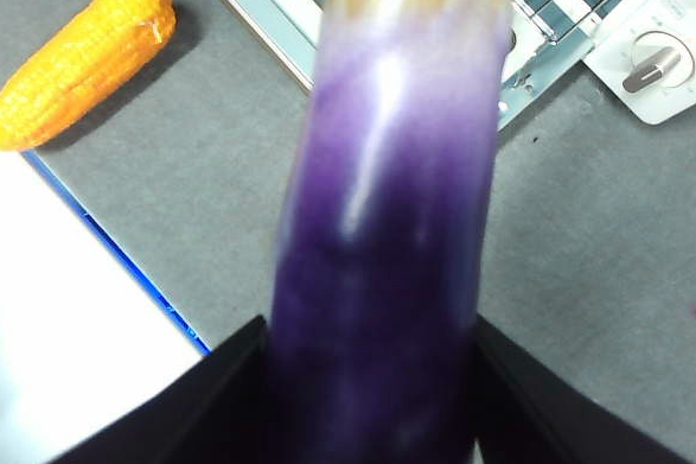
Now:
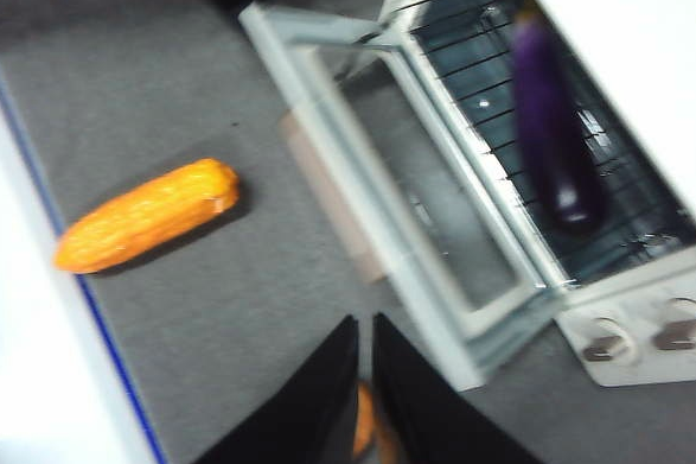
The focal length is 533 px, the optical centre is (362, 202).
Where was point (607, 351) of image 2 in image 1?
[656, 67]
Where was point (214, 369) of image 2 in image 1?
[212, 217]
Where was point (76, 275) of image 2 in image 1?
[25, 154]
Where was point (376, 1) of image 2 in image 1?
out of view
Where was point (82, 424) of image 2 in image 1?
[86, 305]
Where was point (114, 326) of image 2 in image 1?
[87, 199]
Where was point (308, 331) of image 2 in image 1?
hidden
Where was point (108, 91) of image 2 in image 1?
out of view
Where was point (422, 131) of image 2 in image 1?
out of view
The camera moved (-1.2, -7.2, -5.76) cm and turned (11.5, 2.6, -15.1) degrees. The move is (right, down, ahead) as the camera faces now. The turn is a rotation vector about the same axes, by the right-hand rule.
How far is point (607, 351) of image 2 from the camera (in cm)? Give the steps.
In image 1: (656, 67)
Lens distortion: small
With the camera's turn undone = (656, 67) rotated by (-11.5, -2.6, 15.1) degrees = (631, 252)
Parallax in y = 252 - 351 = -99 px
Pixels from centre = 252 - 202 = 50 px
Depth = (focal length × move down - pixels from centre × move ahead) / parallax = (533 × (-7.2) - 50 × (-5.76)) / (-99) = (-3837.6 - (-288)) / (-99) = -3549.6 / (-99) = 35.9 cm
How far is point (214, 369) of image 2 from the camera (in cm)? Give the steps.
In image 1: (212, 217)
Lens distortion: small
With the camera's turn undone = (212, 217) rotated by (-11.5, -2.6, 15.1) degrees = (170, 281)
Parallax in y = 281 - 369 = -88 px
Pixels from centre = 281 - 202 = 79 px
Depth = (focal length × move down - pixels from centre × move ahead) / parallax = (533 × (-7.2) - 79 × (-5.76)) / (-88) = (-3837.6 - (-455.04)) / (-88) = -3382.56 / (-88) = 38.4 cm
